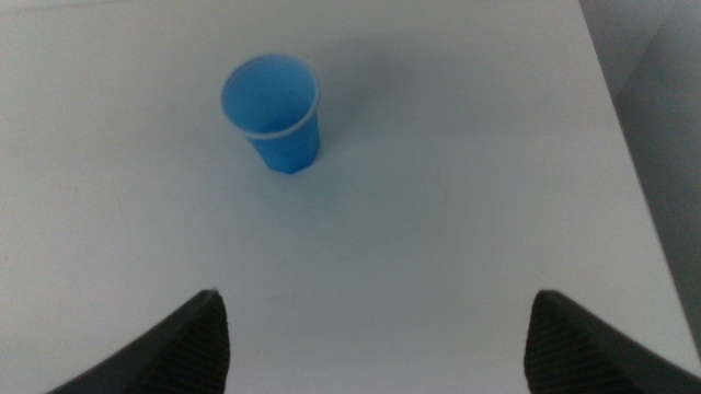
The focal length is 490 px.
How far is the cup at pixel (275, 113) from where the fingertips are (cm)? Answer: About 29.1 cm.
